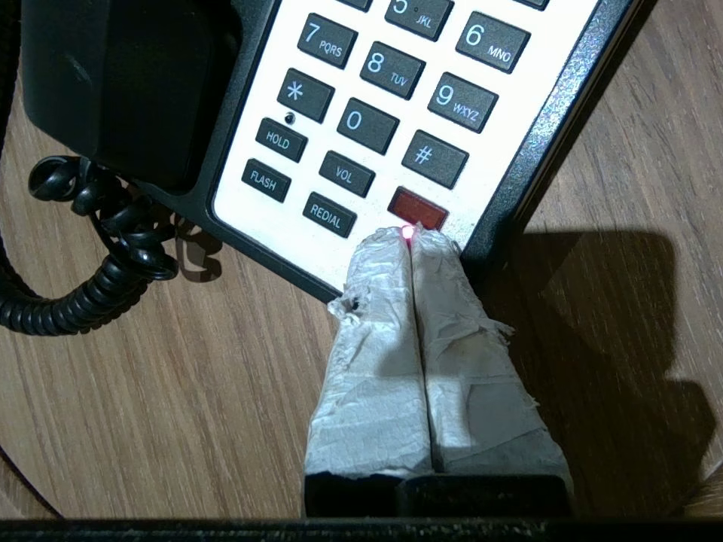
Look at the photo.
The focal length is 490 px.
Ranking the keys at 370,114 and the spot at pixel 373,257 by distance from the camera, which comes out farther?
keys at 370,114
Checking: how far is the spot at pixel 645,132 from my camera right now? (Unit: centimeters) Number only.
14.3
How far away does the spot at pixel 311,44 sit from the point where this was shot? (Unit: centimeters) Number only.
13.1
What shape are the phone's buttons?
Rectangular
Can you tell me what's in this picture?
A gripper with white-taped fingers is reaching toward the keypad of a black and white corded desk phone on a wood-grain surface.
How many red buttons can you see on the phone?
There is one red button.
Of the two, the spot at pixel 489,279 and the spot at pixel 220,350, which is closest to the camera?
spot at pixel 489,279
